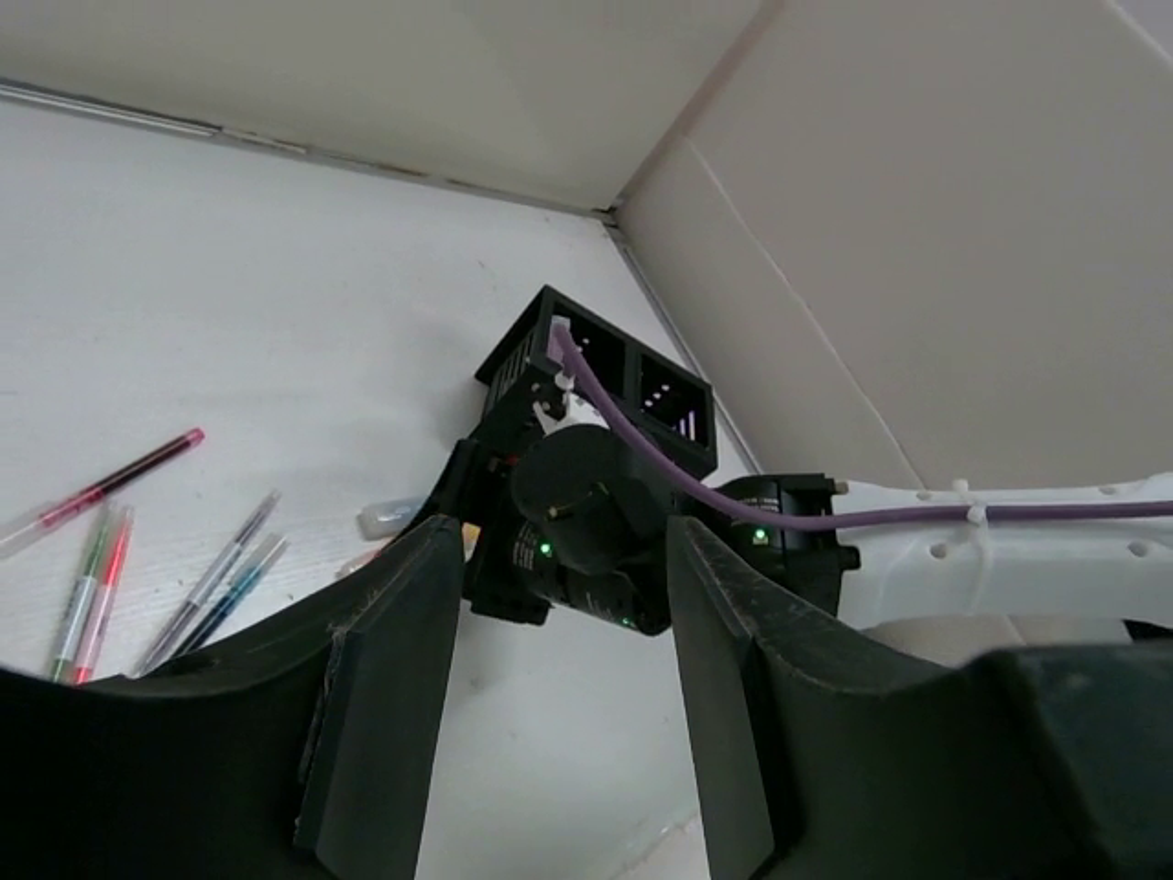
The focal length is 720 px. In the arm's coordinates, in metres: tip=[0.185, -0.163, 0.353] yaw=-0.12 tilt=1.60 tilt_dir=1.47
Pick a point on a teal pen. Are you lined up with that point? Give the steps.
Teal pen: pixel (92, 558)
Spot straight below the gripper: (206, 850)
Error right in the image ≈ -0.109 m
Error up in the image ≈ 0.136 m
Image right, in the arm's axes = (cos(yaw), sin(yaw)) = (cos(-0.12), sin(-0.12)) = (0.993, -0.120)
Image up, in the arm's axes = (-sin(yaw), cos(yaw)) = (0.120, 0.993)
Move = error right × image right + error up × image up = -0.109 × (0.993, -0.120) + 0.136 × (0.120, 0.993) = (-0.092, 0.148) m
Target = tip + move = (0.185, -0.163) + (-0.092, 0.148) = (0.093, -0.015) m
Length of the move = √((-0.092)² + 0.148²) = 0.174 m
Lined up (within 0.02 m)? 0.174 ≥ 0.02, so no
